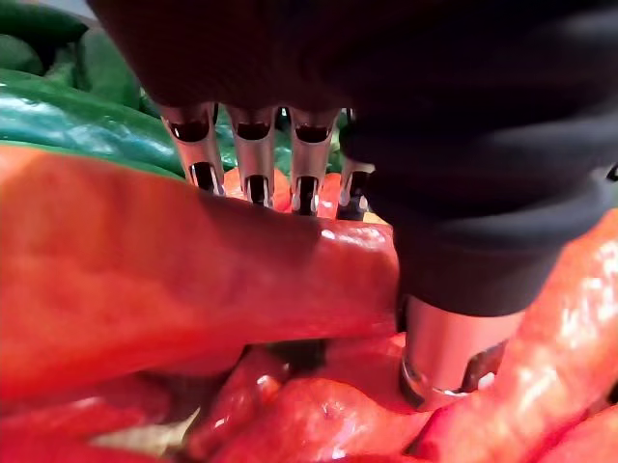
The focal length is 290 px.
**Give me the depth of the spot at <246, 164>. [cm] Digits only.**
11.6

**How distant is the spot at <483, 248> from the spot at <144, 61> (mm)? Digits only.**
86

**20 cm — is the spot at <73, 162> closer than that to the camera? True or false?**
true

